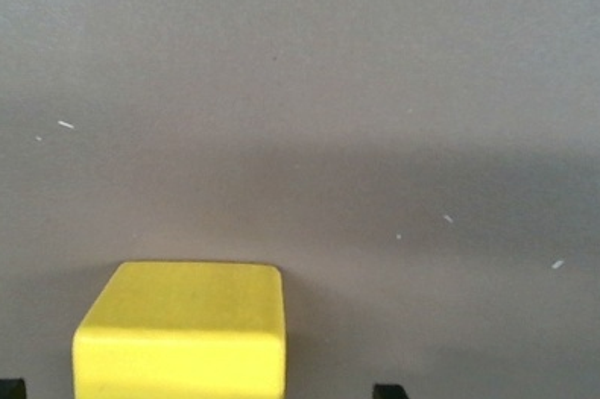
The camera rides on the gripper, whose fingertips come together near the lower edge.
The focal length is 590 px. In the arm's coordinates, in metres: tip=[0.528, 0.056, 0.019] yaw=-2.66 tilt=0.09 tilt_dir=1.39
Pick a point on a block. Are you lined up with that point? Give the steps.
Block: pixel (181, 387)
Where the gripper would land: (205, 398)
Gap right in the image ≈ -0.003 m
Gap up in the image ≈ 0.016 m
Image right, in the arm's axes = (cos(yaw), sin(yaw)) = (cos(-2.66), sin(-2.66)) = (-0.886, -0.463)
Image up, in the arm's axes = (-sin(yaw), cos(yaw)) = (0.463, -0.886)
Move = gap right × image right + gap up × image up = -0.003 × (-0.886, -0.463) + 0.016 × (0.463, -0.886) = (0.010, -0.013) m
Target = tip + move = (0.528, 0.056) + (0.010, -0.013) = (0.538, 0.043) m
Length of the move = √(0.010² + (-0.013)²) = 0.016 m
Lined up (within 0.02 m)? 0.016 < 0.02, so yes
